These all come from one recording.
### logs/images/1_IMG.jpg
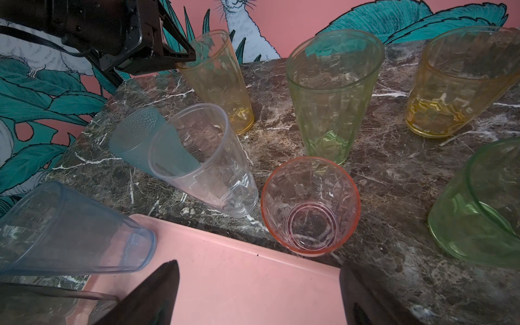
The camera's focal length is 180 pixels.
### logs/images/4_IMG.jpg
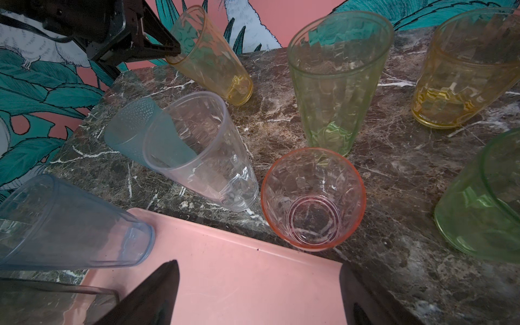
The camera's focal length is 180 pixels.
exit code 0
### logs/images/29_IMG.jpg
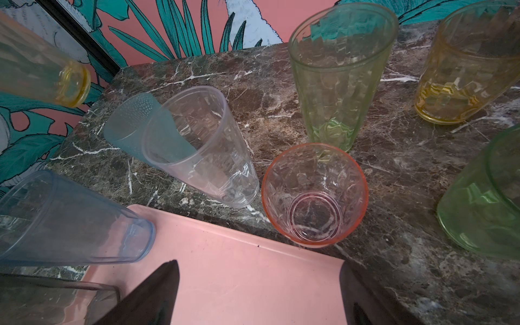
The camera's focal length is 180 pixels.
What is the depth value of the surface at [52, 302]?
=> Around 7.3 in.
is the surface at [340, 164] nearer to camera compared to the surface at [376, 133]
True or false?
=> True.
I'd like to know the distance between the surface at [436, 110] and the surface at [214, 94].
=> Around 10.2 in.
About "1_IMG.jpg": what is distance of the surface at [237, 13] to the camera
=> Around 15.7 in.
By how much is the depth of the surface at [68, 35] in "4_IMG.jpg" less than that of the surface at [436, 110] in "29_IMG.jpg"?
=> 1.3 in.
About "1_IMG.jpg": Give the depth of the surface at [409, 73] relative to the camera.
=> Around 12.0 in.
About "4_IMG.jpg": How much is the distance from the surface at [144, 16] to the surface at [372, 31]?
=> Around 10.5 in.
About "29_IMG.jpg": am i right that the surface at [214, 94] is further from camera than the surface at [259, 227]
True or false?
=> False.
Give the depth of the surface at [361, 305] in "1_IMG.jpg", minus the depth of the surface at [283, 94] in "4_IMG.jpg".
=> -10.8 in.
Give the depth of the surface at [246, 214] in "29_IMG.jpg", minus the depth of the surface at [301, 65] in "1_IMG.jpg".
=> 2.4 in.
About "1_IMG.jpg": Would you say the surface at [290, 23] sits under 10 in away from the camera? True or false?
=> False.
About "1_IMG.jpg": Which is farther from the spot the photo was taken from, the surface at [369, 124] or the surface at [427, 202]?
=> The surface at [369, 124].
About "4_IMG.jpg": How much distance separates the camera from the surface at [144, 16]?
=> Around 9.3 in.
